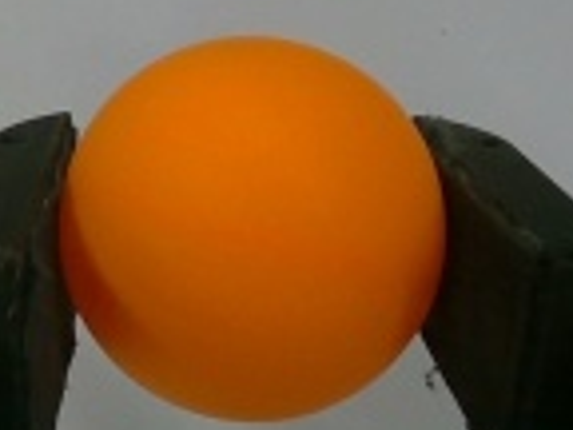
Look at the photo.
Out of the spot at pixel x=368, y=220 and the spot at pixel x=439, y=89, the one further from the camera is the spot at pixel x=439, y=89.
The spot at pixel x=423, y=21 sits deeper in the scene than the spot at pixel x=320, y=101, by 141 millimetres.
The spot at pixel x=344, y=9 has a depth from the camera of 211 millimetres.
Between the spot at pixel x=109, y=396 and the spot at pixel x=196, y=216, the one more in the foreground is the spot at pixel x=196, y=216.
